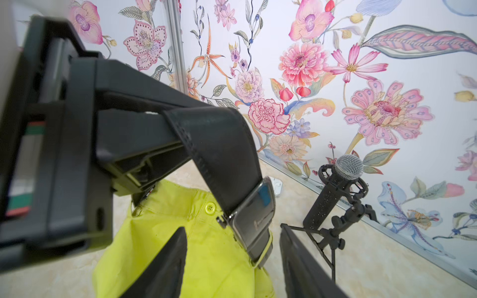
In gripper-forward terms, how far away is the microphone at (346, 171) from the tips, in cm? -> ~22.4 cm.
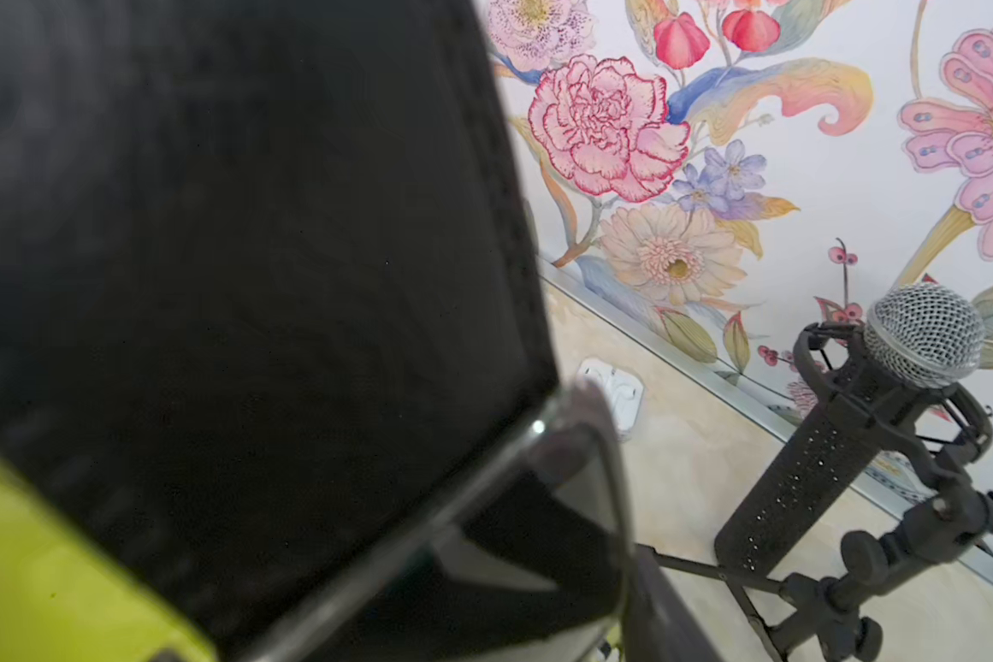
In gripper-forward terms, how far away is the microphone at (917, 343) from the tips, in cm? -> ~17.9 cm.
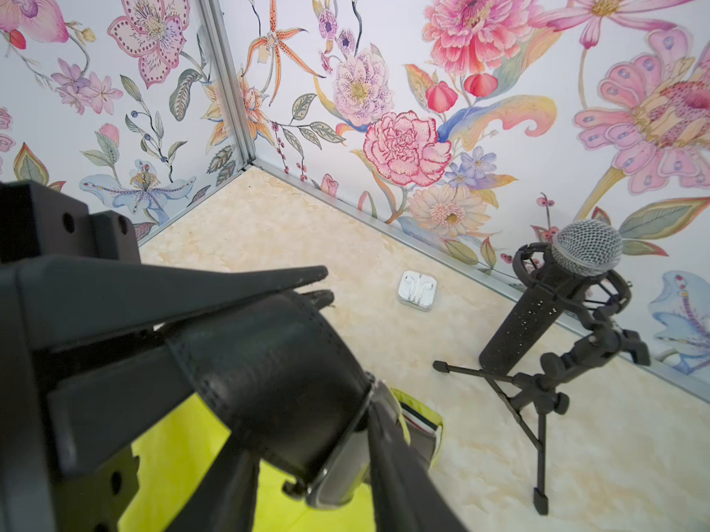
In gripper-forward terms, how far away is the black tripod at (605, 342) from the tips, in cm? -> ~12.7 cm.
